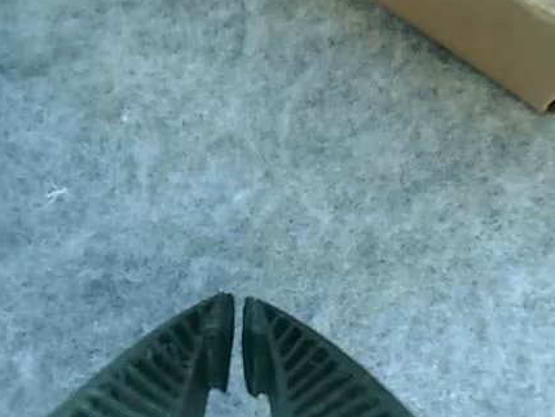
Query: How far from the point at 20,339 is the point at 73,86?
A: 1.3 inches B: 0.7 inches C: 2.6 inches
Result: C
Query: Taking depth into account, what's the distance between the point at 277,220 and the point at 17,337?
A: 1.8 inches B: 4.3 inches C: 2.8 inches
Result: C
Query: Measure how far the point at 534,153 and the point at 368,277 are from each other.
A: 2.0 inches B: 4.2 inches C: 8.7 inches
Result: A
